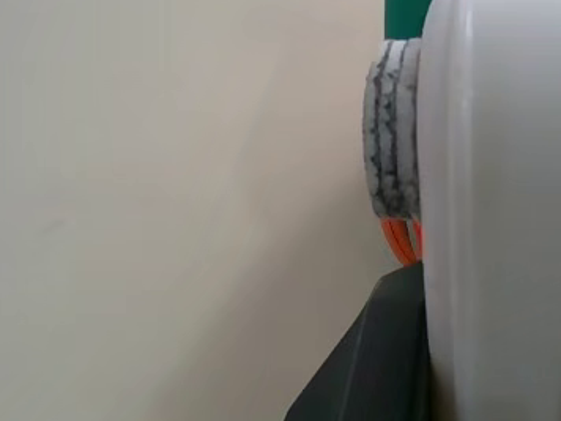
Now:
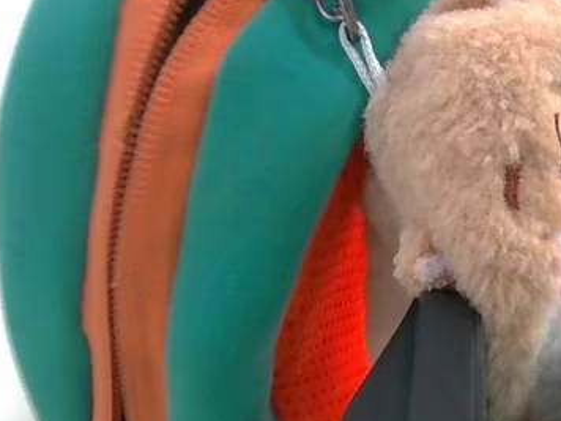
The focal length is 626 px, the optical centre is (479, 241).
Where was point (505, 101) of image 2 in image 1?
out of view
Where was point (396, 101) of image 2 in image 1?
out of view
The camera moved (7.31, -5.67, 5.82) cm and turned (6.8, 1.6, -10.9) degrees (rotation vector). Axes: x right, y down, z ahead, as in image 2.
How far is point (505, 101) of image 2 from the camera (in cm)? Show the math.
Same point in image 1: out of view, so can't triangulate
Depth ≈ 7.8 cm
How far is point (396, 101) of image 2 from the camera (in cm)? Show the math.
Same point in image 1: out of view, so can't triangulate
Depth ≈ 8.4 cm
